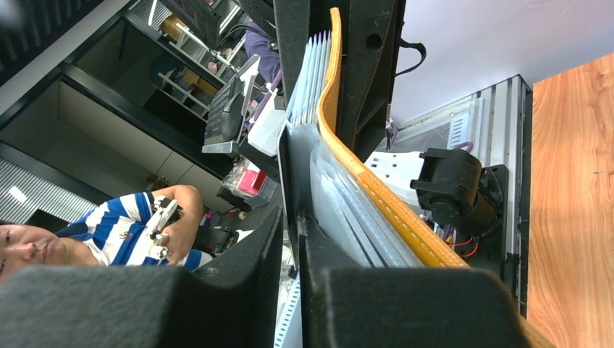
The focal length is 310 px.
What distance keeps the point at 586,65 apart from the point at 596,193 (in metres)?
0.24

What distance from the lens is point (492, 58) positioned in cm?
57.5

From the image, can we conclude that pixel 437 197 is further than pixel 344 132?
Yes

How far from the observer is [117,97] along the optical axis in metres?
3.77

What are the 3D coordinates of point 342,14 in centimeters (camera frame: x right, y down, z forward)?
(2.0, -8.0, 15.7)

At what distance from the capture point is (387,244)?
0.08 m

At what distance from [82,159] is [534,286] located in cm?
460.7

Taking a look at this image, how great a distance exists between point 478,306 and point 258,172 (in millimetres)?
3788

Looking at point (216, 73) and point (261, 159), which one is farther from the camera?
point (216, 73)

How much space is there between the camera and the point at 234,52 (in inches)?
162.45

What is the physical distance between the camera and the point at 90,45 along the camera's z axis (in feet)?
11.78

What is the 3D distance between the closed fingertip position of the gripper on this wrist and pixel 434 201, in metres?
0.30

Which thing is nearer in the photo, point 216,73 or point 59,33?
point 59,33

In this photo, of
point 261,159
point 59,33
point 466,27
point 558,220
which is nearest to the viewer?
point 558,220

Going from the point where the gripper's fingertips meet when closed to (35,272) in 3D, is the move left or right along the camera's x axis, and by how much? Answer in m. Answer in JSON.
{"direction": "left", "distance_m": 0.024}

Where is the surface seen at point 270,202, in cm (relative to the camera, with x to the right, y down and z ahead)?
(-39.7, 35.9, 368.7)

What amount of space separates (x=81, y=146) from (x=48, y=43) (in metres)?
1.22

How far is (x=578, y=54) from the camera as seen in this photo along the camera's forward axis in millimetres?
514

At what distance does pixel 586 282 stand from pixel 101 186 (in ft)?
14.69

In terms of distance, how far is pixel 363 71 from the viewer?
0.15 metres

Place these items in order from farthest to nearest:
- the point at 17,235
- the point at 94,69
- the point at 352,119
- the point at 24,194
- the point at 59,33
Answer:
the point at 94,69
the point at 59,33
the point at 24,194
the point at 17,235
the point at 352,119

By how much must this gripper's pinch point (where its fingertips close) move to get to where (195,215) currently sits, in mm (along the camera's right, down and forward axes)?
(-364, 128, 906)

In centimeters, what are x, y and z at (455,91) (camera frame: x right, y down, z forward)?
(32.3, -17.2, 66.2)

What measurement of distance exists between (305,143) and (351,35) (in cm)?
6.5

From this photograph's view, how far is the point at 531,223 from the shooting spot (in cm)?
41.5

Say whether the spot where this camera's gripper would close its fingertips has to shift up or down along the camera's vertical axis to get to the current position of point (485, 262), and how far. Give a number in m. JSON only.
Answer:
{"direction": "down", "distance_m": 0.105}

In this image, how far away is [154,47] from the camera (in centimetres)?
427.8
